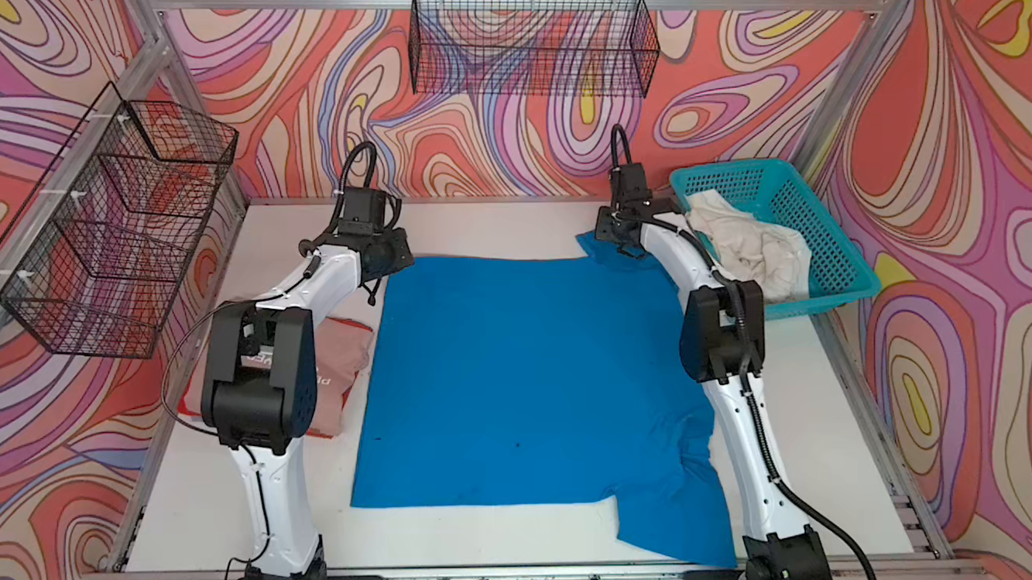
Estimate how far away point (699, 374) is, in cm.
74.8
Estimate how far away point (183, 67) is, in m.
1.008
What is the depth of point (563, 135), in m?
1.176
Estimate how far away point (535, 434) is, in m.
0.890
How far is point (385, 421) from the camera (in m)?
0.905
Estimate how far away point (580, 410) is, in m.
0.915
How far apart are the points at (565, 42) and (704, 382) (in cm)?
63.3
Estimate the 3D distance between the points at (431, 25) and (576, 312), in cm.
57.7
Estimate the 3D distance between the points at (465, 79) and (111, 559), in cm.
95.6
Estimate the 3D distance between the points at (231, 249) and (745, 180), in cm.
108.9
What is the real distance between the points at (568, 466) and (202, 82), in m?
0.932
